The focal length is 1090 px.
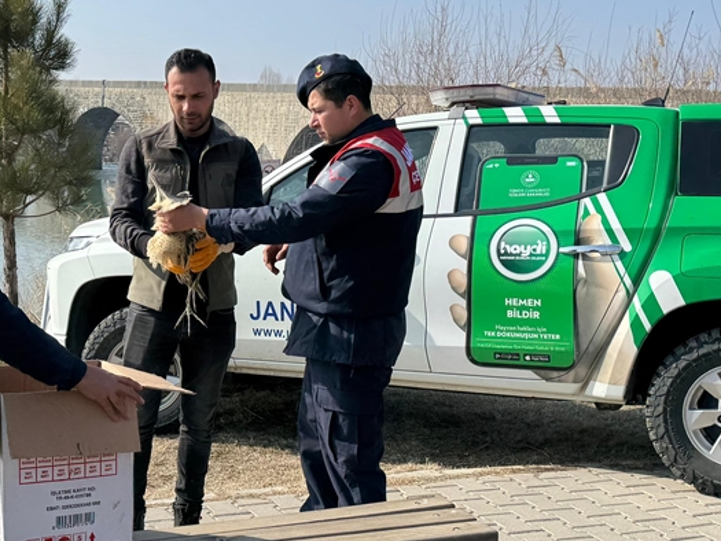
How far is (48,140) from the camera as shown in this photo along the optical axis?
11.4 metres

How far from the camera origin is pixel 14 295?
1097 centimetres

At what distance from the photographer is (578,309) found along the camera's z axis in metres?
5.73

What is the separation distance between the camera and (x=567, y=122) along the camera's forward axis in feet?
19.5

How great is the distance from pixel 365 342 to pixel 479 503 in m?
2.17

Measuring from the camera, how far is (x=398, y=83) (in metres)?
15.9

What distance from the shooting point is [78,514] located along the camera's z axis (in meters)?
2.82

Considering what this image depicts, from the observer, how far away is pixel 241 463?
6.12 meters

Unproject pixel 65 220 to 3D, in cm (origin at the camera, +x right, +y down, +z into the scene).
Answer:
(-363, -62, 1308)

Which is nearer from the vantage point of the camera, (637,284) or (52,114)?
(637,284)

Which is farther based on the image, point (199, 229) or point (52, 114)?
point (52, 114)

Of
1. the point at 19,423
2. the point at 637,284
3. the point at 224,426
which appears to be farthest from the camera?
the point at 224,426

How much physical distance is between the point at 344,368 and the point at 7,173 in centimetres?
853

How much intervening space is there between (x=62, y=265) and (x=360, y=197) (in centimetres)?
330

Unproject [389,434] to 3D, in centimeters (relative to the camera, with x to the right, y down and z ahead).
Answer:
(17, 103, 689)

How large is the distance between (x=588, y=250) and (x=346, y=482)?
8.02 ft

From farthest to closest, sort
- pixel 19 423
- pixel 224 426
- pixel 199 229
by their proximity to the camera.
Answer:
1. pixel 224 426
2. pixel 199 229
3. pixel 19 423

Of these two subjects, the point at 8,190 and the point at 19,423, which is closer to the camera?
the point at 19,423

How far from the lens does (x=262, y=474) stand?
5908 millimetres

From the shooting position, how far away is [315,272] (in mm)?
3685

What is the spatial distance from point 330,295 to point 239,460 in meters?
2.80

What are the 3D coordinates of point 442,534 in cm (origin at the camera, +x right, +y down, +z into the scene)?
(24, 80, 335)

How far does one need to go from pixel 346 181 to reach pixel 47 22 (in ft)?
29.1
